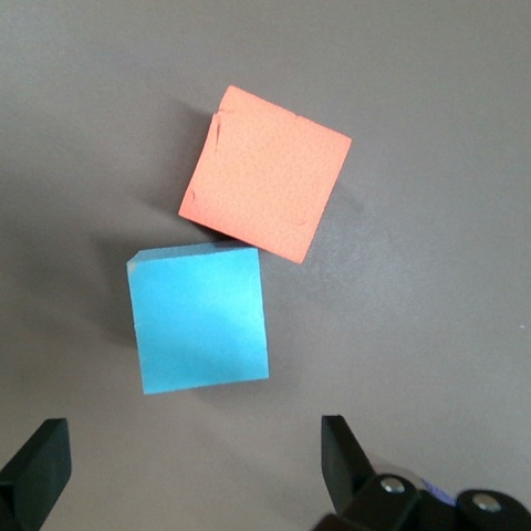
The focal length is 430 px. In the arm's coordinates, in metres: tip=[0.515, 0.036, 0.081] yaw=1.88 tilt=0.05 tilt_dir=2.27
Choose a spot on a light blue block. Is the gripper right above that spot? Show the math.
Light blue block: pixel (196, 293)
Going straight down, the gripper lands at: (197, 390)
Gap right in the picture ≈ 0.001 m
Gap up in the picture ≈ 0.045 m
Picture right, in the arm's axes = (cos(yaw), sin(yaw)) = (cos(1.88), sin(1.88)) = (-0.304, 0.953)
Picture up, in the arm's axes = (-sin(yaw), cos(yaw)) = (-0.953, -0.304)
Move = gap right * picture right + gap up * picture up = 0.001 * (-0.304, 0.953) + 0.045 * (-0.953, -0.304) = (-0.043, -0.013) m
Target = tip + move = (0.515, 0.036) + (-0.043, -0.013) = (0.472, 0.023) m
Distance to move = sqrt((-0.043)^2 + (-0.013)^2) = 0.045 m
Lined up (within 0.02 m)? 0.045 >= 0.02, so no
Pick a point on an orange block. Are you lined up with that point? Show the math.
Orange block: pixel (270, 165)
Going straight down, the gripper lands at: (197, 390)
Gap right in the picture ≈ 0.034 m
Gap up in the picture ≈ 0.100 m
Picture right, in the arm's axes = (cos(yaw), sin(yaw)) = (cos(1.88), sin(1.88)) = (-0.304, 0.953)
Picture up, in the arm's axes = (-sin(yaw), cos(yaw)) = (-0.953, -0.304)
Move = gap right * picture right + gap up * picture up = 0.034 * (-0.304, 0.953) + 0.100 * (-0.953, -0.304) = (-0.106, 0.002) m
Target = tip + move = (0.515, 0.036) + (-0.106, 0.002) = (0.409, 0.038) m
Distance to move = sqrt((-0.106)^2 + 0.002^2) = 0.106 m
Lined up (within 0.02 m)? 0.106 >= 0.02, so no
